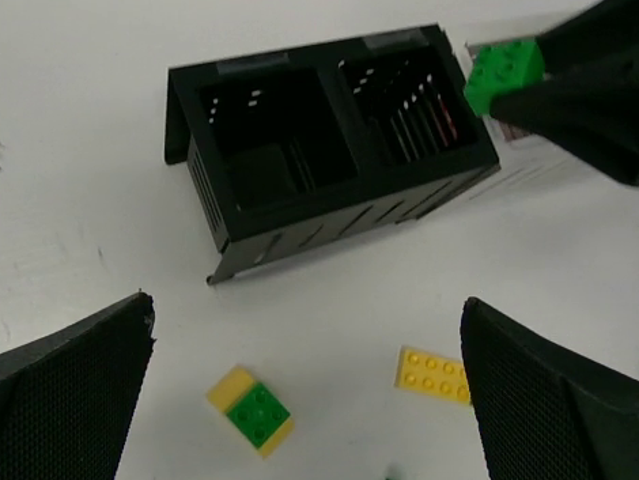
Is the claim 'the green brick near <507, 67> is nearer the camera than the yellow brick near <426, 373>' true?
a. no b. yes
b
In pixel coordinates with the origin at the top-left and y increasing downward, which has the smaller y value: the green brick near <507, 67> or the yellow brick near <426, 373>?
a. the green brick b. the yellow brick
a
